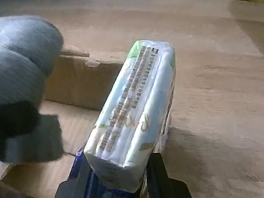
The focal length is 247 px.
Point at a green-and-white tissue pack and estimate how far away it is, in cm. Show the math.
Position in the image: (137, 114)
Edge pixels: (106, 100), (165, 128)
Span in the image = √((165 − 106)² + (128 − 100)²) = 65 px
Actual span ≈ 2.7 cm
Depth = focal length × actual span ÷ span in the image = 247 × 2.7 ÷ 65 = 10.3 cm
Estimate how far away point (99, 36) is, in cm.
36.5
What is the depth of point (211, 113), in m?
0.248
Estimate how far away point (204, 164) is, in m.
0.211
